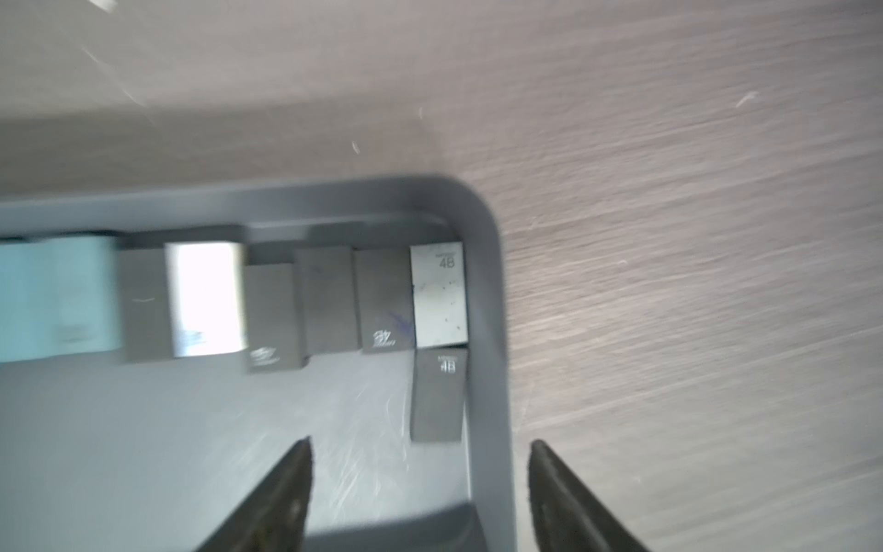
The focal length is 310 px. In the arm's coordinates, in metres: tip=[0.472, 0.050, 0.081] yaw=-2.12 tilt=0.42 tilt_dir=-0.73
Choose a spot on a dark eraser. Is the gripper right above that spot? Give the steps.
Dark eraser: at (436, 397)
Spot straight below the gripper: (420, 381)
Gap right in the image ~ 0.008 m
Gap up in the image ~ -0.008 m
Image right, in the arm's axes = (cos(yaw), sin(yaw)) = (cos(-2.12), sin(-2.12)) = (-0.522, -0.853)
Image up, in the arm's axes = (-sin(yaw), cos(yaw)) = (0.853, -0.522)
Move = gap right * image right + gap up * image up = 0.008 * (-0.522, -0.853) + (-0.008) * (0.853, -0.522) = (-0.011, -0.003) m
New position = tip + move = (0.472, 0.050) + (-0.011, -0.003) = (0.461, 0.047) m
Distance to move = sqrt((-0.011)**2 + (-0.003)**2) = 0.011 m
Lined up (within 0.02 m)? 0.011 < 0.02, so yes
